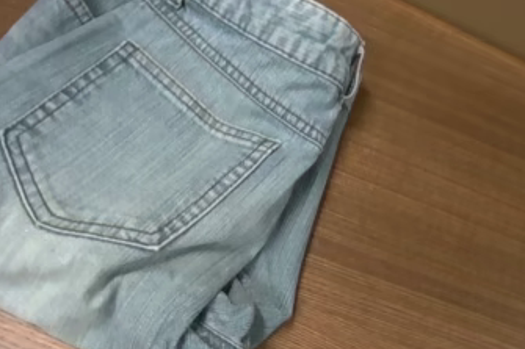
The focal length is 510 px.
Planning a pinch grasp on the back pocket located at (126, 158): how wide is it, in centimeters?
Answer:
I'd put it at 12.6 cm.
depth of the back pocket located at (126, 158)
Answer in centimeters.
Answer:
The camera is 30.5 cm from the back pocket located at (126, 158).
